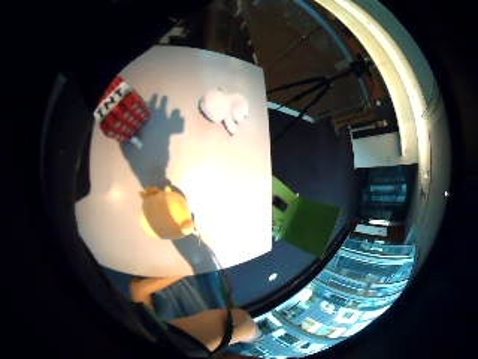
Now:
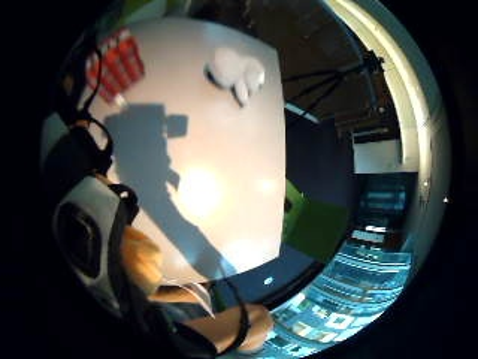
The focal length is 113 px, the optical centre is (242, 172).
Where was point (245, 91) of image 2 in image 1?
[233, 123]
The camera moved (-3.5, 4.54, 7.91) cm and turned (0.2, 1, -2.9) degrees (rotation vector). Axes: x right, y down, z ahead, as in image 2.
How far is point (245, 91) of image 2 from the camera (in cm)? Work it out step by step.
In image 1: (233, 123)
Lens distortion: too large to triangulate
Depth ≈ 22.3 cm
